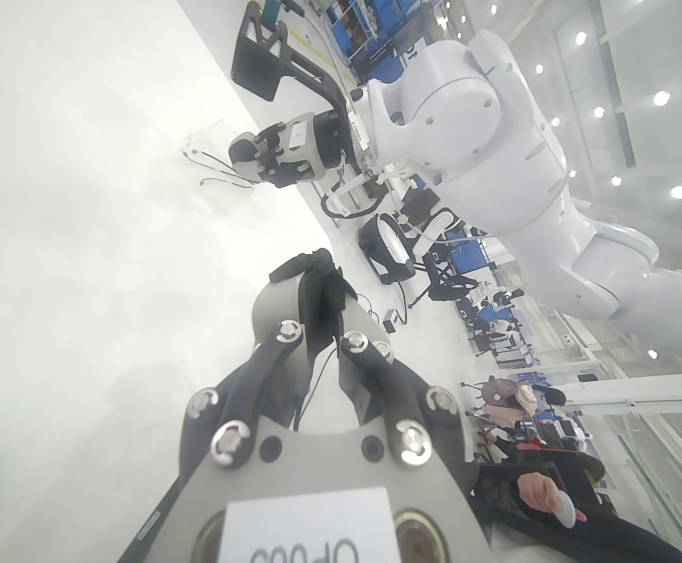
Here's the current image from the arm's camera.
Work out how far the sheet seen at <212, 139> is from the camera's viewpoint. roughly 37.3 cm
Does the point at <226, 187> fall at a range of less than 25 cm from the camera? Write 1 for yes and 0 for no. 0
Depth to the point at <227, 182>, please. roughly 36.5 cm
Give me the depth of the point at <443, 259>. roughly 307.6 cm
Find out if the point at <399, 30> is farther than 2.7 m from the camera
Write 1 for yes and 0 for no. 1
